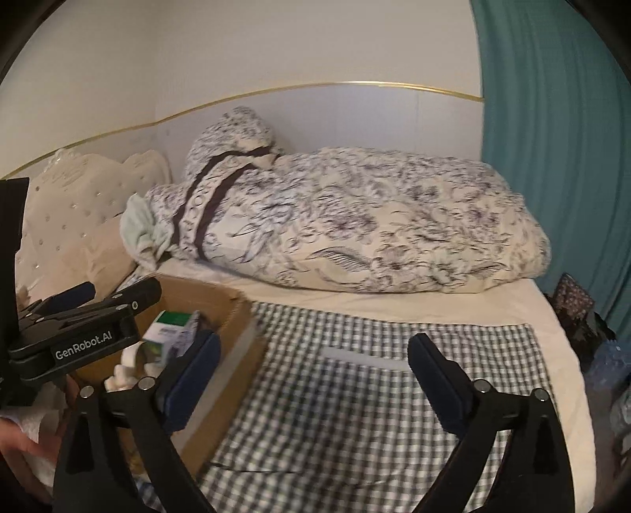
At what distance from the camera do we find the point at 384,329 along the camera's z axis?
44.5cm

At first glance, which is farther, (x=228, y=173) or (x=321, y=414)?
(x=228, y=173)

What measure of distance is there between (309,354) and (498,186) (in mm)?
728

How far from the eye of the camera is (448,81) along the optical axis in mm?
760

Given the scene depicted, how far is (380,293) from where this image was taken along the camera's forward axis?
54.5 centimetres

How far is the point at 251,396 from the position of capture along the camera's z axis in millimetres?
334

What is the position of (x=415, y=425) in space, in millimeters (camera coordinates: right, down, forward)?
(144, 230, 275)

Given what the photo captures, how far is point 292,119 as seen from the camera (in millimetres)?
1095

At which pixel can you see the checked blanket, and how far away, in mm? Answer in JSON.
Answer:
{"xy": [355, 394], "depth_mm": 336}

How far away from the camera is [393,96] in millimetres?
897

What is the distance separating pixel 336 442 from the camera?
0.267 meters

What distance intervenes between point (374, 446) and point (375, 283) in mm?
330

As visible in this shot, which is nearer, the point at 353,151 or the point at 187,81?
the point at 353,151

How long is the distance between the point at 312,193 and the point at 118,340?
543 mm

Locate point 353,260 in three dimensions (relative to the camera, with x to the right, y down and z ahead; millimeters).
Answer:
(81, -11, 512)

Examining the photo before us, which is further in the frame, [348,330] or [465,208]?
[465,208]

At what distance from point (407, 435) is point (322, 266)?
36.7cm

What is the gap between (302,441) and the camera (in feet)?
0.889
